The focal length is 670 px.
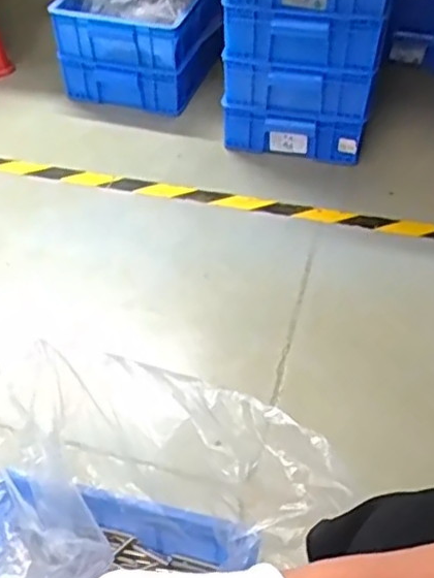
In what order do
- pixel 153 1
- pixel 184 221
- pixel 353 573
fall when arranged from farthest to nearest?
pixel 153 1 > pixel 184 221 > pixel 353 573

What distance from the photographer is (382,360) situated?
1.026 metres

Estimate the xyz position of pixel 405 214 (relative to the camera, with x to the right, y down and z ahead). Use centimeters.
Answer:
(38.3, -15.0, 138.9)

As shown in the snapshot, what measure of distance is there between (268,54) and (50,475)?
899mm

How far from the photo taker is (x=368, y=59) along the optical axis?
4.025 ft

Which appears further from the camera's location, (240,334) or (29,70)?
(29,70)

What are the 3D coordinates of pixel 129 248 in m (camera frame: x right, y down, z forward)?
(-0.164, -0.074, 1.248)

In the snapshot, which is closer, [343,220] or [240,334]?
[240,334]

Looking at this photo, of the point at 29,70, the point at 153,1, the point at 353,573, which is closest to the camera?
the point at 353,573

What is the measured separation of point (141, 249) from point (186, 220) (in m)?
0.102

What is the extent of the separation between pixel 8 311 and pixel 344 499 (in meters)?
0.740

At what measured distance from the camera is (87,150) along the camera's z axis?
150.5 centimetres

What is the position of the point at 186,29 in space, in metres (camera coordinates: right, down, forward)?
(-0.069, -0.570, 1.528)

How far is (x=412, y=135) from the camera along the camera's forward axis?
4.573 ft

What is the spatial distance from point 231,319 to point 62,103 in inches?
29.77

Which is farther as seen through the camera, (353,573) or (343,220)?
(343,220)

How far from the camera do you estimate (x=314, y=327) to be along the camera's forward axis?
1117mm

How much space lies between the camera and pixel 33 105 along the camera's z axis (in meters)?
1.594

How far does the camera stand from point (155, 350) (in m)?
1.162

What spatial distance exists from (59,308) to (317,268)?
0.472 m

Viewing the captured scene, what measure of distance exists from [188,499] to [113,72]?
0.968 meters

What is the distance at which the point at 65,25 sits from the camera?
57.38 inches

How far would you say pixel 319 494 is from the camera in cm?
70.6
